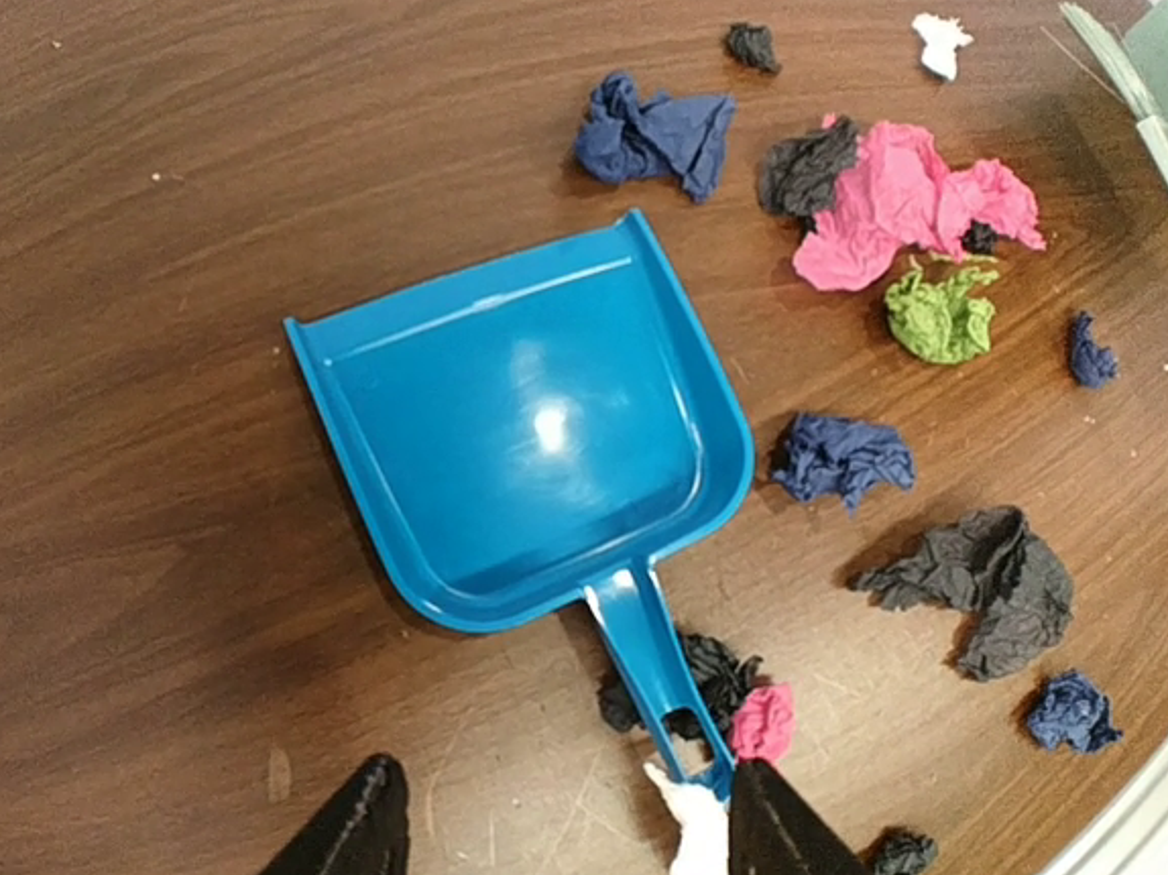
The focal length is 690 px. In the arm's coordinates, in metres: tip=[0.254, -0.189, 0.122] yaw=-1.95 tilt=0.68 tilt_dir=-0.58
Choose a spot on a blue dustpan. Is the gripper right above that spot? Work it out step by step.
Blue dustpan: at (523, 448)
Going straight down, the gripper lands at: (508, 693)
Offset right in the picture ≈ 0.004 m
Offset up in the picture ≈ 0.076 m
Picture right, in the arm's axes = (cos(yaw), sin(yaw)) = (cos(-1.95), sin(-1.95)) = (-0.370, -0.929)
Picture up, in the arm's axes = (-sin(yaw), cos(yaw)) = (0.929, -0.370)
Move = offset right · picture right + offset up · picture up = 0.004 · (-0.370, -0.929) + 0.076 · (0.929, -0.370) = (0.069, -0.032) m
Goal = tip + move = (0.254, -0.189) + (0.069, -0.032) = (0.323, -0.221) m
Distance to move = √(0.069² + (-0.032)²) = 0.076 m
Lined up (within 0.02 m)? 0.076 ≥ 0.02, so no
